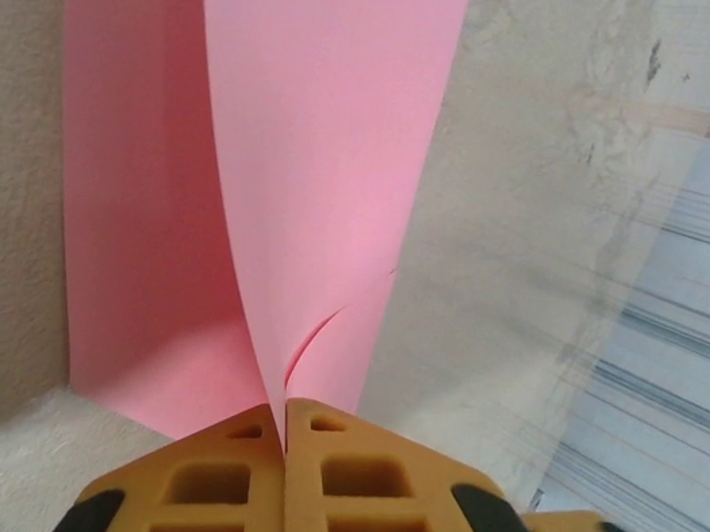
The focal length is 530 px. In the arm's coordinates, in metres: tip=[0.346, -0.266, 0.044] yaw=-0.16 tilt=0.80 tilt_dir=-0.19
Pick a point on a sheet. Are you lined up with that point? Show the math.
Sheet: at (325, 114)
Where the gripper would land, going straight down: (196, 359)
Error right in the picture ~ 0.038 m
Error up in the picture ~ 0.045 m
Picture right, in the arm's axes = (cos(yaw), sin(yaw)) = (cos(-0.16), sin(-0.16)) = (0.987, -0.159)
Picture up, in the arm's axes = (-sin(yaw), cos(yaw)) = (0.159, 0.987)
Move = error right * picture right + error up * picture up = 0.038 * (0.987, -0.159) + 0.045 * (0.159, 0.987) = (0.045, 0.038) m
New position = tip + move = (0.346, -0.266) + (0.045, 0.038) = (0.391, -0.228) m
Length of the move = sqrt(0.045**2 + 0.038**2) = 0.059 m
Lined up (within 0.02 m)? 0.059 >= 0.02, so no
